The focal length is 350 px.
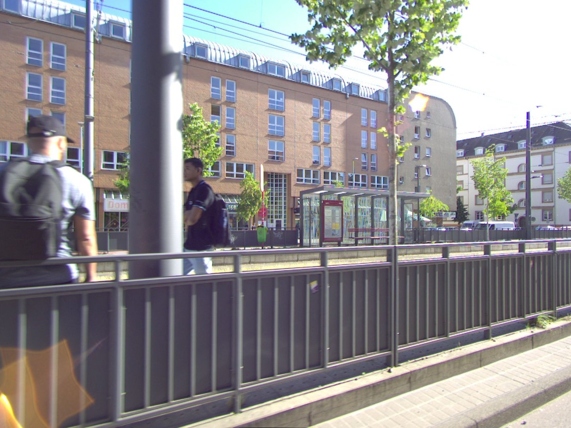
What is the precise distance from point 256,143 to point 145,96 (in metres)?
36.7

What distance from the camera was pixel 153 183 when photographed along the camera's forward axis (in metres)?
2.11

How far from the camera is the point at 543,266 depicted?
445cm

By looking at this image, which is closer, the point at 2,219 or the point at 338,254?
the point at 2,219

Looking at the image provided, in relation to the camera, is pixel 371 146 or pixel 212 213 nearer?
pixel 212 213

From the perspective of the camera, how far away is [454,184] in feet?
203

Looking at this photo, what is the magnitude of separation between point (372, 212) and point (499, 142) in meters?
64.2

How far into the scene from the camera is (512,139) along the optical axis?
71.1 metres

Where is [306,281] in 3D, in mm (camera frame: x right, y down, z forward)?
(488, 1519, 8289)

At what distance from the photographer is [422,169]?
5151 cm

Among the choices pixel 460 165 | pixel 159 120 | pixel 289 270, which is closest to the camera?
pixel 159 120

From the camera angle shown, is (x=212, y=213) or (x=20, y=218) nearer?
(x=20, y=218)

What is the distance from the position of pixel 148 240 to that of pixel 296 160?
39266mm

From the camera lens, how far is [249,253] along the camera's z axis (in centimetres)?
221

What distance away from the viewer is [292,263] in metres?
11.6

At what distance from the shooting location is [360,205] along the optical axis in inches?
769

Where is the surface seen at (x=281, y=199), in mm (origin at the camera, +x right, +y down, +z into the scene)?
(-475, -1598, 40791)

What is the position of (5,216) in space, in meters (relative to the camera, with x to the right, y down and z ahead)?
(-1.19, 0.01, 1.45)

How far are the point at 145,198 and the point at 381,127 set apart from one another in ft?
9.85

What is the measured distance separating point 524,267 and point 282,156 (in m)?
36.7

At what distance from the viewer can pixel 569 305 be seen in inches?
202

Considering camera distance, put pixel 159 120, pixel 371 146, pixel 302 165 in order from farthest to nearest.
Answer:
pixel 371 146 → pixel 302 165 → pixel 159 120

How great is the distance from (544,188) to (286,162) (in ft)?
173
